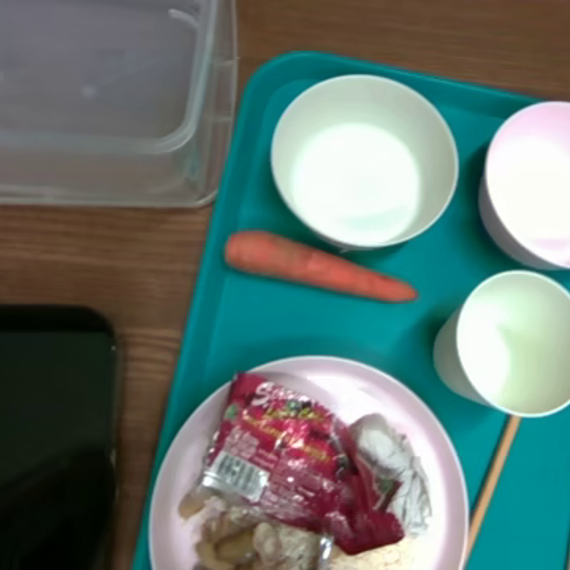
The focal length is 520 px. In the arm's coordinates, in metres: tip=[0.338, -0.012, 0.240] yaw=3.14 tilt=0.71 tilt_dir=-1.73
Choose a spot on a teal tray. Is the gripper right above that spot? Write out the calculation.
Teal tray: pixel (260, 319)
Spot straight below the gripper: (306, 431)
Error right in the picture: about -0.032 m
Error up in the picture: about 0.071 m
Picture right, in the arm's axes = (cos(yaw), sin(yaw)) = (cos(3.14), sin(3.14)) = (-1.000, 0.002)
Picture up, in the arm's axes = (-sin(yaw), cos(yaw)) = (-0.002, -1.000)
Move = error right * picture right + error up * picture up = -0.032 * (-1.000, 0.002) + 0.071 * (-0.002, -1.000) = (0.032, -0.071) m
Goal = tip + move = (0.338, -0.012) + (0.032, -0.071) = (0.370, -0.083) m
Distance to move = sqrt(0.032^2 + (-0.071)^2) = 0.078 m
Lined up (within 0.02 m)? 0.078 >= 0.02, so no
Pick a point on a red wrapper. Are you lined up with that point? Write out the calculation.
Red wrapper: pixel (285, 464)
Spot straight below the gripper: (306, 431)
Error right in the picture: about -0.012 m
Error up in the picture: about -0.019 m
Picture right, in the arm's axes = (cos(yaw), sin(yaw)) = (cos(3.14), sin(3.14)) = (-1.000, 0.002)
Picture up, in the arm's axes = (-sin(yaw), cos(yaw)) = (-0.002, -1.000)
Move = error right * picture right + error up * picture up = -0.012 * (-1.000, 0.002) + (-0.019) * (-0.002, -1.000) = (0.012, 0.019) m
Goal = tip + move = (0.338, -0.012) + (0.012, 0.019) = (0.350, 0.007) m
Distance to move = sqrt(0.012^2 + 0.019^2) = 0.022 m
Lined up (within 0.02 m)? 0.022 >= 0.02, so no
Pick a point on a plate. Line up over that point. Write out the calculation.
Plate: pixel (352, 388)
Spot straight below the gripper: (306, 431)
Error right in the picture: about 0.028 m
Error up in the picture: about 0.026 m
Picture right, in the arm's axes = (cos(yaw), sin(yaw)) = (cos(3.14), sin(3.14)) = (-1.000, 0.002)
Picture up, in the arm's axes = (-sin(yaw), cos(yaw)) = (-0.002, -1.000)
Move = error right * picture right + error up * picture up = 0.028 * (-1.000, 0.002) + 0.026 * (-0.002, -1.000) = (-0.028, -0.026) m
Goal = tip + move = (0.338, -0.012) + (-0.028, -0.026) = (0.310, -0.038) m
Distance to move = sqrt((-0.028)^2 + (-0.026)^2) = 0.038 m
Lined up to begin with (within 0.02 m)? 0.038 >= 0.02, so no
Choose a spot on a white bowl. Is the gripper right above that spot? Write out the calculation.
White bowl: pixel (363, 157)
Spot straight below the gripper: (306, 431)
Error right in the picture: about 0.035 m
Error up in the picture: about 0.187 m
Picture right, in the arm's axes = (cos(yaw), sin(yaw)) = (cos(3.14), sin(3.14)) = (-1.000, 0.002)
Picture up, in the arm's axes = (-sin(yaw), cos(yaw)) = (-0.002, -1.000)
Move = error right * picture right + error up * picture up = 0.035 * (-1.000, 0.002) + 0.187 * (-0.002, -1.000) = (-0.035, -0.187) m
Goal = tip + move = (0.338, -0.012) + (-0.035, -0.187) = (0.303, -0.199) m
Distance to move = sqrt((-0.035)^2 + (-0.187)^2) = 0.190 m
Lined up (within 0.02 m)? 0.190 >= 0.02, so no
